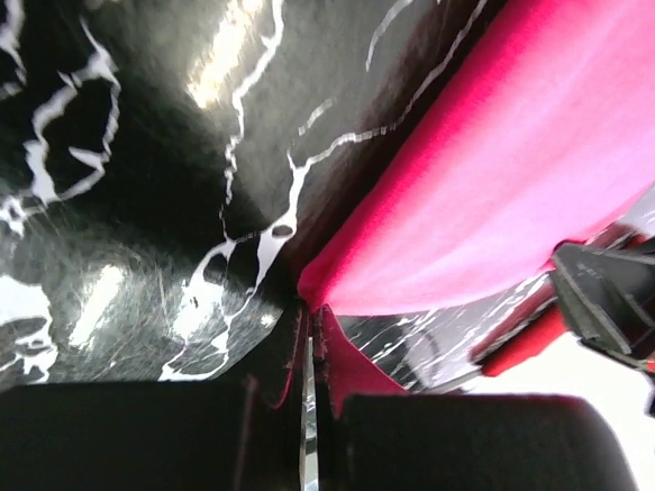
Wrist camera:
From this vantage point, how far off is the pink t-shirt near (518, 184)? Maybe 6.2 inches.
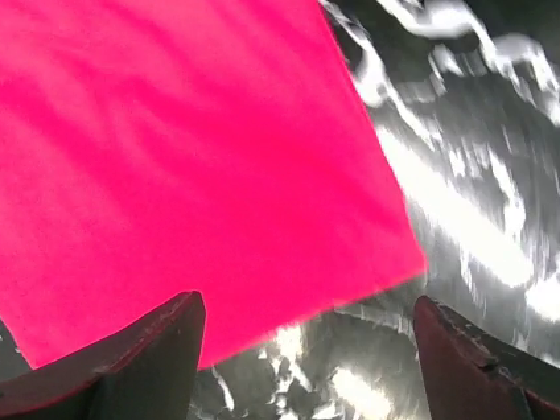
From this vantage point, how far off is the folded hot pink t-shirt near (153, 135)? Maybe 10.0 inches.
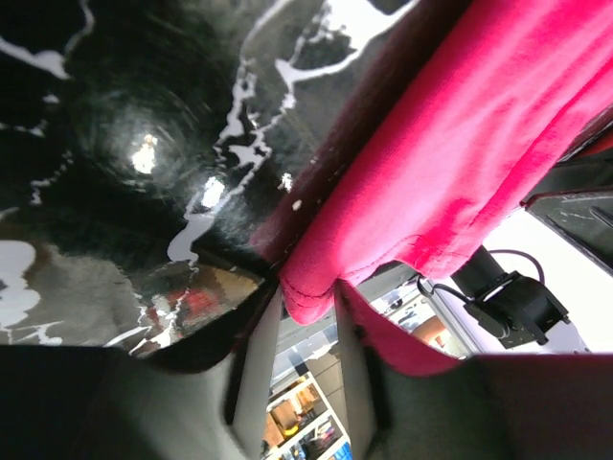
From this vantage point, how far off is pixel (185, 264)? Maybe 3.7 inches.
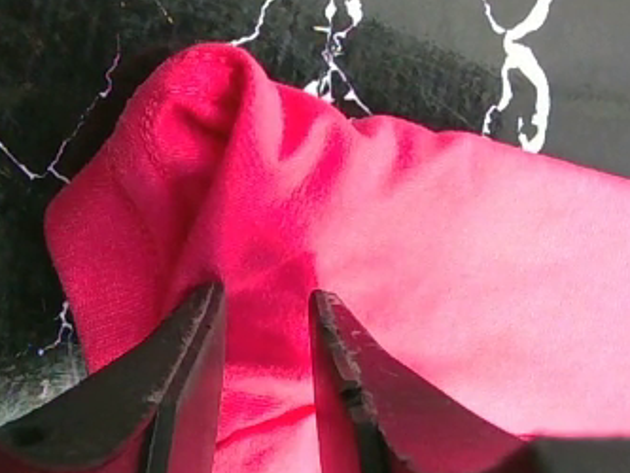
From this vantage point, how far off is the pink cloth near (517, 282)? Maybe 7.3 inches.
